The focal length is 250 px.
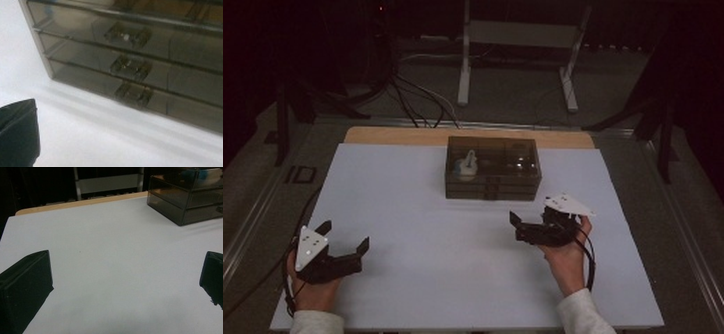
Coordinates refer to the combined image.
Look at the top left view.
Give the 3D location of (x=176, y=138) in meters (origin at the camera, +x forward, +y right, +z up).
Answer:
(0.223, 0.061, -0.051)

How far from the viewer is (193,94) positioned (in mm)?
204

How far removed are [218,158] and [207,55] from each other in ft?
0.300

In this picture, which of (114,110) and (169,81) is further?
(114,110)

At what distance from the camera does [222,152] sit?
0.205 metres

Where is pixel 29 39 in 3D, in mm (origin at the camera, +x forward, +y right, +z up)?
(391, -124, 67)

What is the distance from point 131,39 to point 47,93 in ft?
0.446

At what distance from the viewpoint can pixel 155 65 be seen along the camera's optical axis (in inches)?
8.17

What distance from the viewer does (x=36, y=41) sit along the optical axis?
0.277 m

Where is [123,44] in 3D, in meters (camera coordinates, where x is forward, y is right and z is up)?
(0.212, 0.011, 0.033)

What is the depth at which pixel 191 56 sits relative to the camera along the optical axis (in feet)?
0.600

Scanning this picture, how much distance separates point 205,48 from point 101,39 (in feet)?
0.300

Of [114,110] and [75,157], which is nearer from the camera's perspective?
[75,157]

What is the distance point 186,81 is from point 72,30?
0.114 metres

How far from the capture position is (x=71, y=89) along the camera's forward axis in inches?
11.55

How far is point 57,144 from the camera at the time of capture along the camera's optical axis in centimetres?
23.8

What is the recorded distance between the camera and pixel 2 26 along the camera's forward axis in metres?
0.435

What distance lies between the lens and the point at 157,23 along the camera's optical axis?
182 mm

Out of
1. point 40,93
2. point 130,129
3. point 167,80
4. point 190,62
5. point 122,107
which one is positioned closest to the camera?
point 190,62

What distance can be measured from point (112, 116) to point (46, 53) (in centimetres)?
10.2

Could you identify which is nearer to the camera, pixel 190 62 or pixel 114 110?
pixel 190 62

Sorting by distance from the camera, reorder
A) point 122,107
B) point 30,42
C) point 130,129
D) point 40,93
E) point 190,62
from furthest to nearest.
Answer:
point 30,42, point 40,93, point 122,107, point 130,129, point 190,62

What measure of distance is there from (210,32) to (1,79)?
10.38 inches
